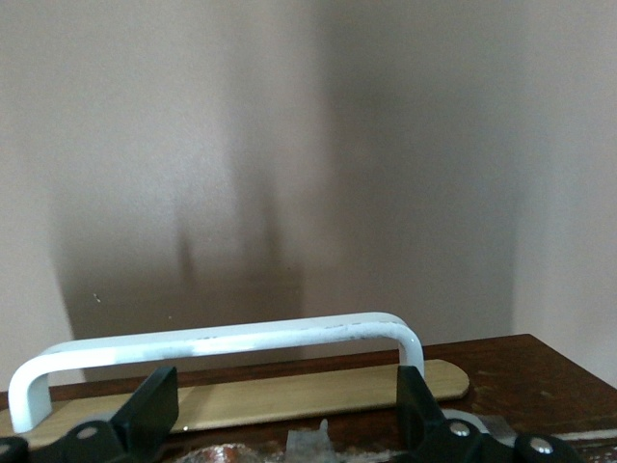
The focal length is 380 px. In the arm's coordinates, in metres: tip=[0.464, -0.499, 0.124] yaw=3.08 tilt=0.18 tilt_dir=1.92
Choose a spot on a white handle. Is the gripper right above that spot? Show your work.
White handle: pixel (29, 388)
Spot straight below the gripper: (285, 273)
Gap right in the image ≈ -0.102 m
Gap up in the image ≈ 0.009 m (measured in the arm's xy plane; from this camera angle, the point appears below the landing spot)
Image right, in the arm's axes = (cos(yaw), sin(yaw)) = (cos(3.08), sin(3.08)) = (-0.998, 0.062)
Image up, in the arm's axes = (-sin(yaw), cos(yaw)) = (-0.062, -0.998)
Move = gap right × image right + gap up × image up = -0.102 × (-0.998, 0.062) + 0.009 × (-0.062, -0.998) = (0.101, -0.015) m
New position = tip + move = (0.464, -0.499) + (0.101, -0.015) = (0.565, -0.514) m
Distance to move = √(0.101² + (-0.015)²) = 0.102 m
Lined up (within 0.02 m)? 0.102 ≥ 0.02, so no
